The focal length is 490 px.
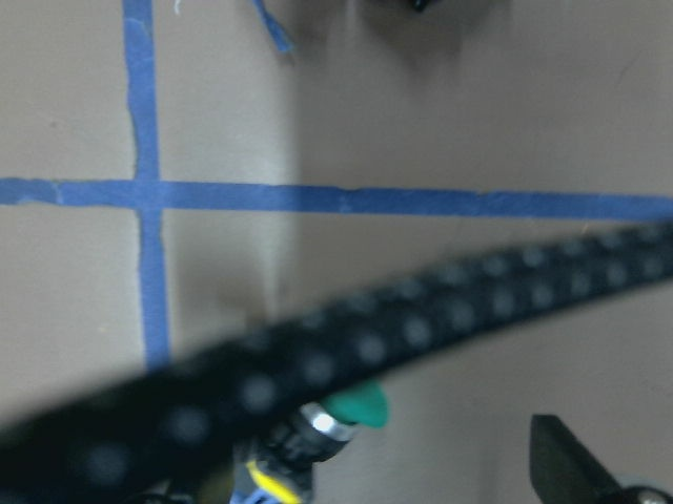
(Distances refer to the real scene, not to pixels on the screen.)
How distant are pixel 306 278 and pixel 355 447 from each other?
0.246 feet

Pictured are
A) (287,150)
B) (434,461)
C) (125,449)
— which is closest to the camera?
(125,449)

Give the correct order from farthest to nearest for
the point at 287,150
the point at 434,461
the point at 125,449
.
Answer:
1. the point at 434,461
2. the point at 287,150
3. the point at 125,449

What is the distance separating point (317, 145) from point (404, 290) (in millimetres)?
64

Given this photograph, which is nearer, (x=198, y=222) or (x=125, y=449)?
(x=125, y=449)

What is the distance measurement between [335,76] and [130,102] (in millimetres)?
72

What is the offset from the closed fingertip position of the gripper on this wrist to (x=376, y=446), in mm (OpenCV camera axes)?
(3, 22, 41)

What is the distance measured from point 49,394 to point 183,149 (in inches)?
4.33

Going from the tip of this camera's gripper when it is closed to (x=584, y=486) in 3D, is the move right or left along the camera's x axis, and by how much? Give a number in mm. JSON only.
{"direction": "right", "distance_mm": 44}

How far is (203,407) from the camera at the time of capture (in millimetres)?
167

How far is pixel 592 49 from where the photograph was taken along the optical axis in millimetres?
172

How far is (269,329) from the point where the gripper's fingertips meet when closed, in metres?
0.056

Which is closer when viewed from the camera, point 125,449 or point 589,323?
point 125,449

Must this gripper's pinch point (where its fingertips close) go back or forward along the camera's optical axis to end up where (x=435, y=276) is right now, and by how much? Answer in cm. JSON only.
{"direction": "forward", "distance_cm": 2.6}

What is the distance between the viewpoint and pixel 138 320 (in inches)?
7.32

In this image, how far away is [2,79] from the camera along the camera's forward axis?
0.166 meters

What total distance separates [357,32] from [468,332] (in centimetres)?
11.8

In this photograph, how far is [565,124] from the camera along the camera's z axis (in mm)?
177

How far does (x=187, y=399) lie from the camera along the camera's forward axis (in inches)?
6.73

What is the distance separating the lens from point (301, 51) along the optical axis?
168 mm

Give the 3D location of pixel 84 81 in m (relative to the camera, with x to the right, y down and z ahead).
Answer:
(-0.087, -0.059, 0.167)

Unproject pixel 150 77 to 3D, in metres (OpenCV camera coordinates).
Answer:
(-0.065, -0.061, 0.168)

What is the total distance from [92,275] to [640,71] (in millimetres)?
214

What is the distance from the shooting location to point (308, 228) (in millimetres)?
181

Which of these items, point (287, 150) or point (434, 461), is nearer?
point (287, 150)

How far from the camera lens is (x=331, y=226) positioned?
0.181 meters

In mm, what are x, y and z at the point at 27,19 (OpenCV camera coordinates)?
(-104, -79, 162)
